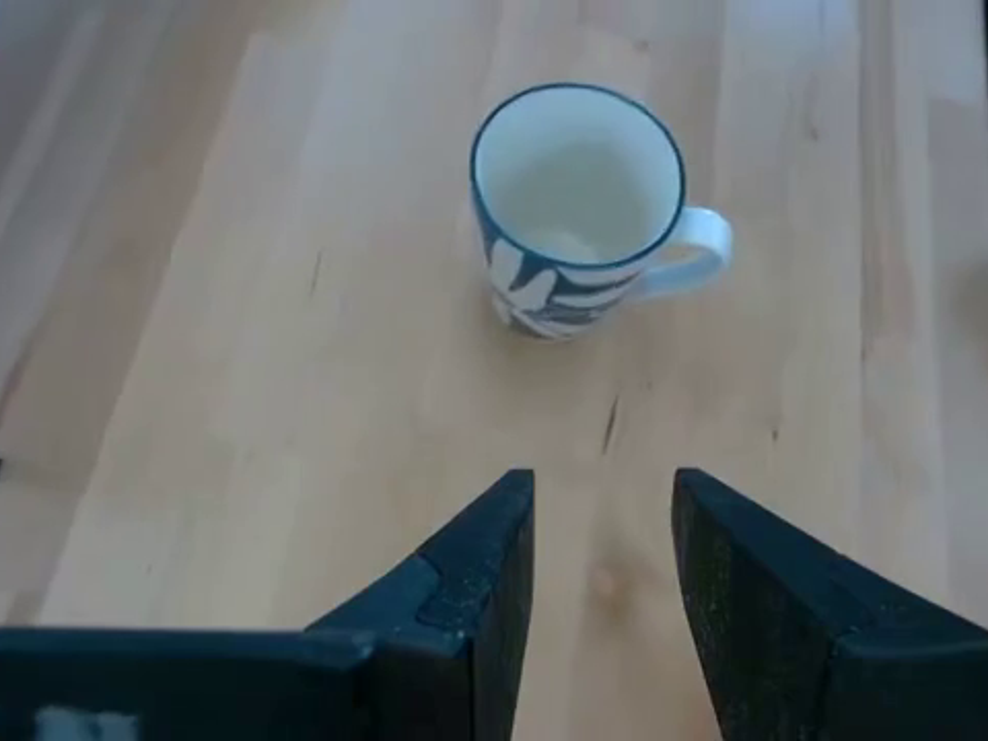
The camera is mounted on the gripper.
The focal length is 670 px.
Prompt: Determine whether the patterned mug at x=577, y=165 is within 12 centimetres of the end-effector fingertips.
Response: no

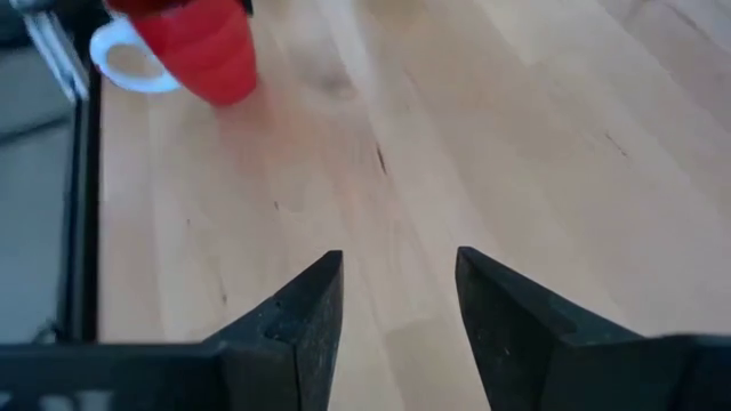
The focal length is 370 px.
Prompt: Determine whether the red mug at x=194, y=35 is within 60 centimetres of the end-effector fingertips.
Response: yes

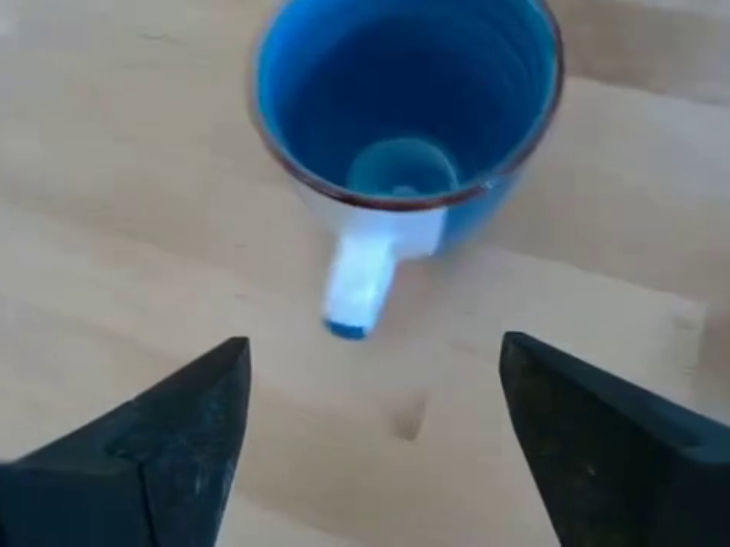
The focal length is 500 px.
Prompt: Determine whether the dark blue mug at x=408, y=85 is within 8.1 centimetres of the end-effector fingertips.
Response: no

